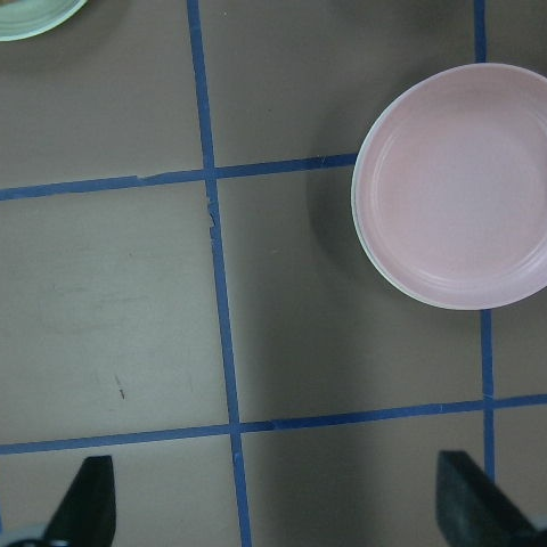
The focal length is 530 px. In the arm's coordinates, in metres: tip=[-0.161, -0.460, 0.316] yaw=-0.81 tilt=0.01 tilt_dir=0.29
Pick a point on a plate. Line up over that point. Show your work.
Plate: at (472, 179)
Where the gripper would land: (245, 301)
Offset right in the picture: about 0.203 m
Offset up in the picture: about 0.105 m
Picture right, in the arm's axes = (cos(yaw), sin(yaw)) = (cos(-0.81), sin(-0.81)) = (0.689, -0.724)
Picture up, in the arm's axes = (-sin(yaw), cos(yaw)) = (0.724, 0.689)
Move = offset right * picture right + offset up * picture up = 0.203 * (0.689, -0.724) + 0.105 * (0.724, 0.689) = (0.216, -0.075) m
Goal = tip + move = (-0.161, -0.460) + (0.216, -0.075) = (0.055, -0.535) m
Length of the move = sqrt(0.216^2 + (-0.075)^2) = 0.229 m
Lined up before the move (within 0.02 m)? 0.229 >= 0.02, so no
